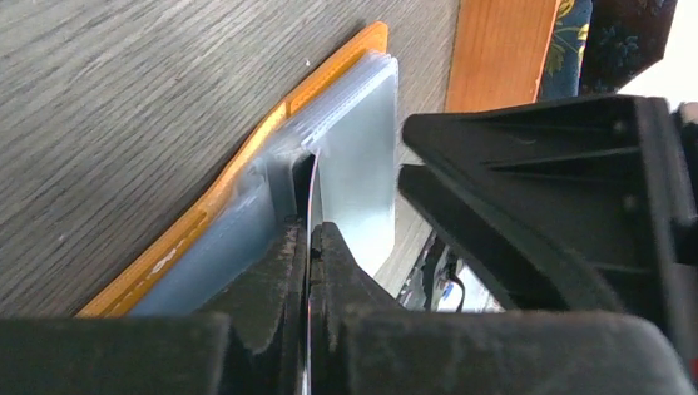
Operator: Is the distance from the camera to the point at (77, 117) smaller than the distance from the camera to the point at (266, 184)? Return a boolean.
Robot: True
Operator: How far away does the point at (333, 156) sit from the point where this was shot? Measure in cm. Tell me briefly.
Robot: Roughly 16 cm from the viewpoint.
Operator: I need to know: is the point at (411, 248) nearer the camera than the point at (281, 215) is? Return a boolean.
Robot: False
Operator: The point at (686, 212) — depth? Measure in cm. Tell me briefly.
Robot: The depth is 16 cm.
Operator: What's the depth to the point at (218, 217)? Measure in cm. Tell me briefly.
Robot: 13 cm from the camera.
